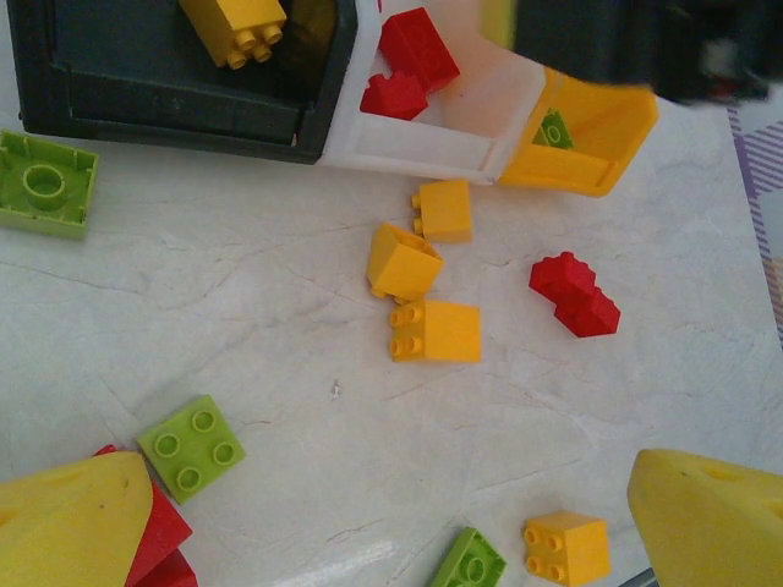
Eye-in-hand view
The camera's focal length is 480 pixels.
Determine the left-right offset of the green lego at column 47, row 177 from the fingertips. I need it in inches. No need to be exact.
5 to the left

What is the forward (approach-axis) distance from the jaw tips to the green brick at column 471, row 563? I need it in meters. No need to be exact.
0.11

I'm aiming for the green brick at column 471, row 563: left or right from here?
right

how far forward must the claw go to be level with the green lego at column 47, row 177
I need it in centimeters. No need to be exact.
12

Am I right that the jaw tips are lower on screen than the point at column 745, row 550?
no

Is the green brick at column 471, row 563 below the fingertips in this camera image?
yes

